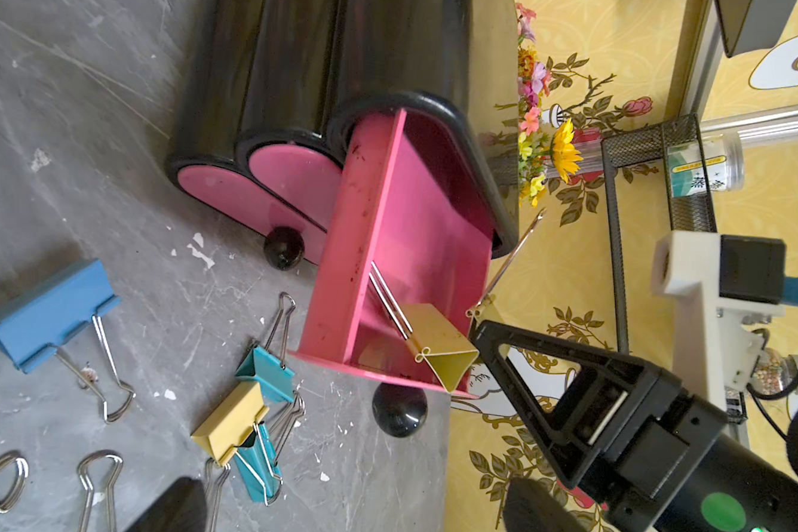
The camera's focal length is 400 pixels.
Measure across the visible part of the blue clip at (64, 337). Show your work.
True size ~ 8.1 cm
Endpoints: (34, 288), (115, 421)
Apparent size = sqrt((115 - 34)**2 + (421 - 288)**2) = 156 px
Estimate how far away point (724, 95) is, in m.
0.658
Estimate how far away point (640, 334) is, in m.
0.678
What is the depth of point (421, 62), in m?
0.167
